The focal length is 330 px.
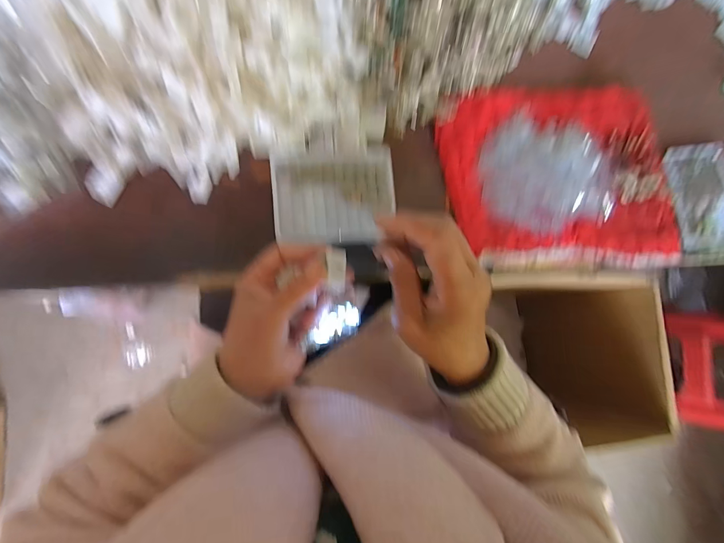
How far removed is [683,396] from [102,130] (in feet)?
5.82

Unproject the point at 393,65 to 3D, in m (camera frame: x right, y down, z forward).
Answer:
(0.032, -0.207, 0.332)

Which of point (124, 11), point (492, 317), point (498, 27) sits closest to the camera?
point (124, 11)

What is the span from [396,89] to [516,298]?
94.6 cm

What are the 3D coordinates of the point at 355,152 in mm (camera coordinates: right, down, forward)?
(-7, -131, 363)

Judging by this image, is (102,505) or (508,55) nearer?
(102,505)

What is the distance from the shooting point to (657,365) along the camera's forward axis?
2.215ft

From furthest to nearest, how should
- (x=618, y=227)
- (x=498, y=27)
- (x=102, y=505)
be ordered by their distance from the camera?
(x=618, y=227), (x=498, y=27), (x=102, y=505)

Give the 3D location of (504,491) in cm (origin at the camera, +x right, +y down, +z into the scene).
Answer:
(9.1, 14.0, 21.0)

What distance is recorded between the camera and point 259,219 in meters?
0.37

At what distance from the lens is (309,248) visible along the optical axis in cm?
24.8

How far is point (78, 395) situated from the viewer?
0.94 metres

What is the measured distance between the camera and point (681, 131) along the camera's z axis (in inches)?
18.95

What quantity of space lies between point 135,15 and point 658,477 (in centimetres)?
180.6

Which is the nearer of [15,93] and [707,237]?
[15,93]

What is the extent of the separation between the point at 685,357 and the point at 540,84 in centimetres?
127.0

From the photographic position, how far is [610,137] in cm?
43.2

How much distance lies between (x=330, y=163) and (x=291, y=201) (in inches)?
2.38

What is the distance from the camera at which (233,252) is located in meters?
0.36

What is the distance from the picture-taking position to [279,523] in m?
0.19

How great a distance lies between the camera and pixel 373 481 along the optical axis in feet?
0.63

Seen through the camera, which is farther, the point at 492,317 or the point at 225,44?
the point at 492,317

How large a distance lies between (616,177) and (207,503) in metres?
0.54
